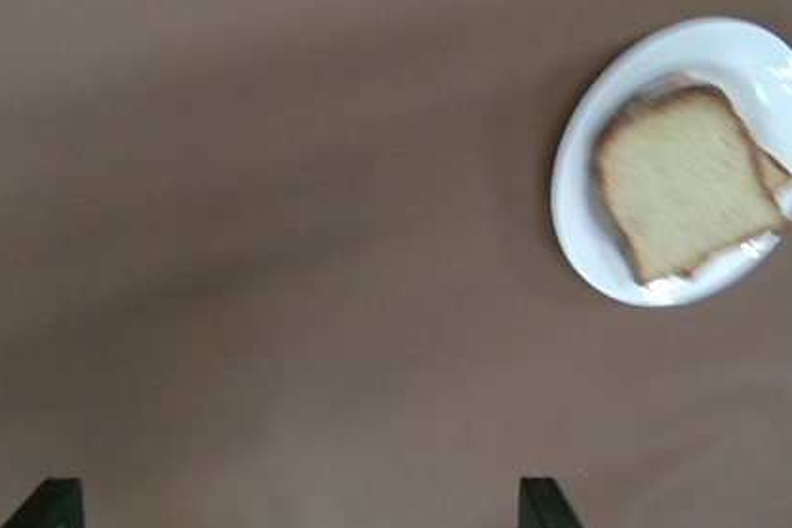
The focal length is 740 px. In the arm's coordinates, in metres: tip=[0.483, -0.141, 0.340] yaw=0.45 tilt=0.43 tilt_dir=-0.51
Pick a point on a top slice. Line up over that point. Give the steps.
Top slice: at (684, 195)
Going straight down, the gripper lands at: (194, 94)
Error right in the picture ≈ 0.329 m
Error up in the picture ≈ -0.086 m
Picture right, in the arm's axes = (cos(yaw), sin(yaw)) = (cos(0.45), sin(0.45)) = (0.900, 0.435)
Picture up, in the arm's axes = (-sin(yaw), cos(yaw)) = (-0.435, 0.900)
Move = error right × picture right + error up × picture up = 0.329 × (0.900, 0.435) + (-0.086) × (-0.435, 0.900) = (0.334, 0.066) m
New position = tip + move = (0.483, -0.141) + (0.334, 0.066) = (0.817, -0.075) m
Length of the move = √(0.334² + 0.066²) = 0.340 m
Lined up before the move (within 0.02 m)? 0.340 ≥ 0.02, so no
